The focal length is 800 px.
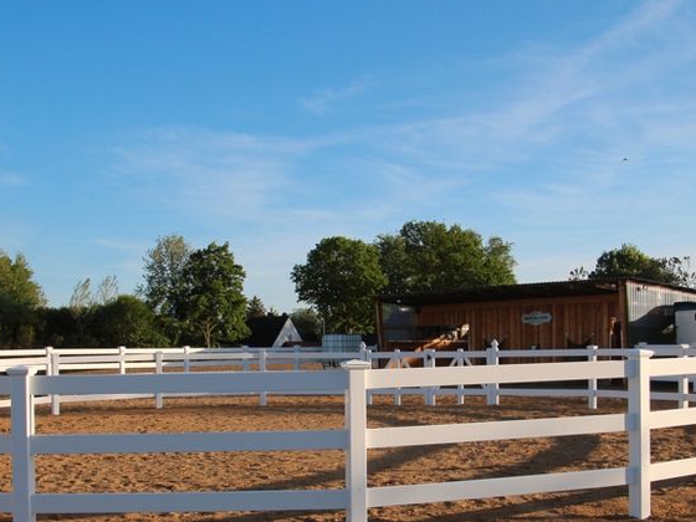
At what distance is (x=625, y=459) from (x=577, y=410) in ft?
18.5

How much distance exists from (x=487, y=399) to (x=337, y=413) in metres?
2.93

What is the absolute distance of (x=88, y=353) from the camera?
16.9m

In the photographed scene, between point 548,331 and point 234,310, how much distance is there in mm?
29619

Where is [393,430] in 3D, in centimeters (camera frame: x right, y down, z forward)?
(29, 107, 500)

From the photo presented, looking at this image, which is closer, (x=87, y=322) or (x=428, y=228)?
(x=87, y=322)

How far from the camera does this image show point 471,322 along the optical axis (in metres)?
25.3

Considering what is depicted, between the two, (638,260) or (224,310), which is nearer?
(224,310)

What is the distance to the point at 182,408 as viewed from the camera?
15.6 meters

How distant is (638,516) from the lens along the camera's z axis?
5.48 metres

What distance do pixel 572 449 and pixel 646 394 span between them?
339 centimetres

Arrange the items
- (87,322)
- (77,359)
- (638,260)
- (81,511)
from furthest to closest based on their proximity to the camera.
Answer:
(638,260) → (87,322) → (77,359) → (81,511)

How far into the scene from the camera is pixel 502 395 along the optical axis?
629 inches

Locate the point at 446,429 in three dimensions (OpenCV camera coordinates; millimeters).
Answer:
(647, 1102, 5208)

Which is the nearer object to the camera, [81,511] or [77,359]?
[81,511]

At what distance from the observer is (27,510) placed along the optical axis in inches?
192

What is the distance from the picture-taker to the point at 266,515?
580cm

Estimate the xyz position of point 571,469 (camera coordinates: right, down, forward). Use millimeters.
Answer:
(2123, 1981, 7542)

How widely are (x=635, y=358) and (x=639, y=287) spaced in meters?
17.2

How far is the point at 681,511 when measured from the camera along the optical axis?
18.8ft

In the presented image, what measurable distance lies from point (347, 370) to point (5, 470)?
490cm

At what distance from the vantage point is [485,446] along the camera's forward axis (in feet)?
29.8

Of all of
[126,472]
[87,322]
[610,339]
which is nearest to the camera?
[126,472]
